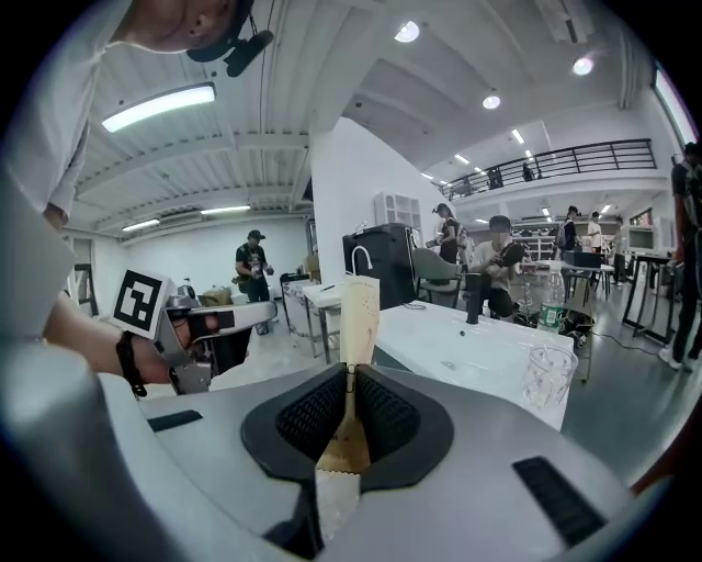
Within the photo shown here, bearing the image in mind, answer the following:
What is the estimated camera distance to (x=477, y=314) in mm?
486

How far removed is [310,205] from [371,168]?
2037 mm

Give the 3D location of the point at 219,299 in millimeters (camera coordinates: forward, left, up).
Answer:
(3304, 3127, -404)

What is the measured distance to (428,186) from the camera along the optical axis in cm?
346.3

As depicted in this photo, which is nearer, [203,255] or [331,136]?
[331,136]

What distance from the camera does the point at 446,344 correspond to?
16.25 inches

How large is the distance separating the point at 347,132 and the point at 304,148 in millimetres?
1278

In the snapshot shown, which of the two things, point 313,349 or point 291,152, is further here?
point 291,152

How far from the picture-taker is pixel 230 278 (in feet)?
13.096

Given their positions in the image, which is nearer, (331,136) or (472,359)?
(472,359)

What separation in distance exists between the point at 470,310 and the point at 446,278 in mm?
839

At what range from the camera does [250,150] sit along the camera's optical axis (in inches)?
73.86

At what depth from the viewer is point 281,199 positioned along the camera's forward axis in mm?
3755

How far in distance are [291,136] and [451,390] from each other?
2775mm

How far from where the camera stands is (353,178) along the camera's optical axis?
8.443 feet

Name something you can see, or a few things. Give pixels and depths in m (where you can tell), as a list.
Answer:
- dark bottle (474,299): 0.478 m
- clear glass (546,378)

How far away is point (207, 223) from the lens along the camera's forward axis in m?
3.399

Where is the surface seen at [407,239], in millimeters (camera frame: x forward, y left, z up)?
(1591, -560, 426)
